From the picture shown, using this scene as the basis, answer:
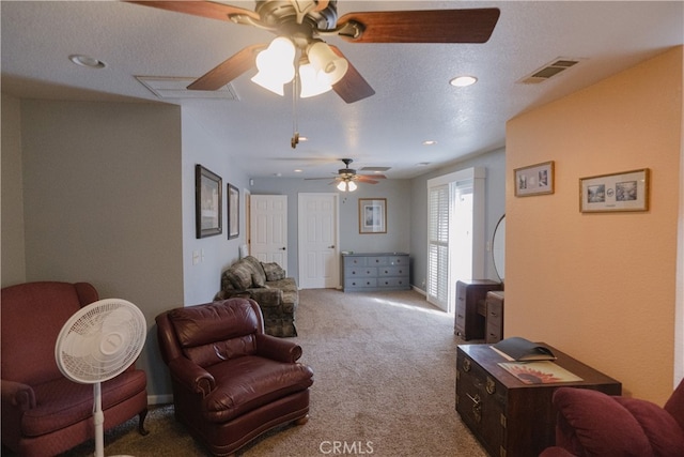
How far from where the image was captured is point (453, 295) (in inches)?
206

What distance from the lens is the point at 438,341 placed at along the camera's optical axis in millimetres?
4039

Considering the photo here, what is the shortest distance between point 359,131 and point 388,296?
12.8ft

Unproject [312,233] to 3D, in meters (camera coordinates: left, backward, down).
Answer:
(0.61, -7.00, 0.11)

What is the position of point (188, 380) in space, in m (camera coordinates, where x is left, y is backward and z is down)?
(0.96, -2.08, 0.95)

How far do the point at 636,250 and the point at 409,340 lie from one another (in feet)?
8.66

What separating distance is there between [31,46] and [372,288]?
593 cm

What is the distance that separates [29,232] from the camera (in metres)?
2.50

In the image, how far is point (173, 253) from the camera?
8.66 feet

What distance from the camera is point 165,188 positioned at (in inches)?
103

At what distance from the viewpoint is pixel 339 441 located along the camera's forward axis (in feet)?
7.34

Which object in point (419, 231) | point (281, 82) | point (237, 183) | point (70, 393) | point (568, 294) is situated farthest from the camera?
point (419, 231)

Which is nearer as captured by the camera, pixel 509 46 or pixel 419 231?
pixel 509 46

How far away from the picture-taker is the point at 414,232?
7066mm

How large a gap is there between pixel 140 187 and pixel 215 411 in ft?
5.70

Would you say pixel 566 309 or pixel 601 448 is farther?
pixel 566 309

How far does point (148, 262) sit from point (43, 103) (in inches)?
54.4

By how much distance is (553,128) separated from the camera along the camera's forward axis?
249cm

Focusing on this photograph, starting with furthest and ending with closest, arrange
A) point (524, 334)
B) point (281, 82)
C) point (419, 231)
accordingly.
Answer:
point (419, 231)
point (524, 334)
point (281, 82)

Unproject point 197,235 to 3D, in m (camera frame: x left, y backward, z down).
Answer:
(1.30, -3.00, 0.07)

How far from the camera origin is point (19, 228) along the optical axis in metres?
2.46

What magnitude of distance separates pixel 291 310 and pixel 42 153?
2.82 m

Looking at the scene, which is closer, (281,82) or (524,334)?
(281,82)
